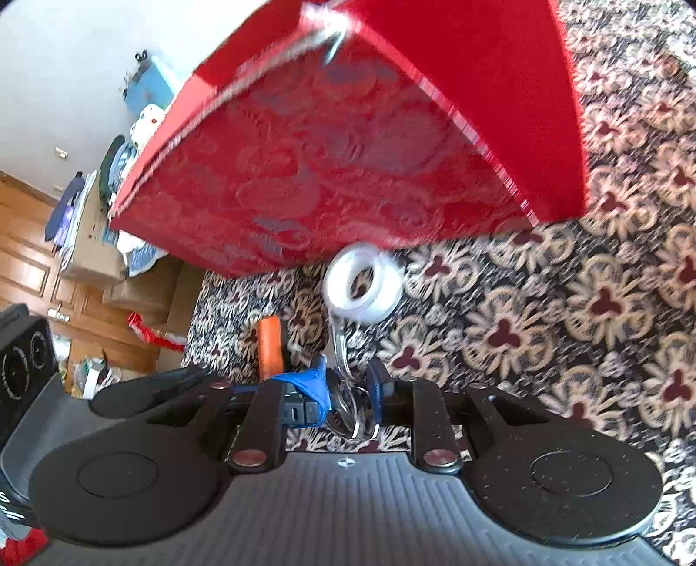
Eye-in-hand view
Prompt: distance camera the point at column 362, row 328
a: 0.18 meters b: 0.89 meters c: 0.52 meters d: 0.30 meters
Response: a

Prompt: Distance from camera to the point at column 326, row 174: does it exceed 0.2 meters?
a: No b: Yes
Response: a

Prompt: How much distance separates the camera from the point at column 263, row 276?
a: 0.25 meters b: 0.40 meters
Response: a

Prompt: What's the depth of the point at column 496, row 56 in this frame?
a: 0.06 meters b: 0.13 meters
Response: a

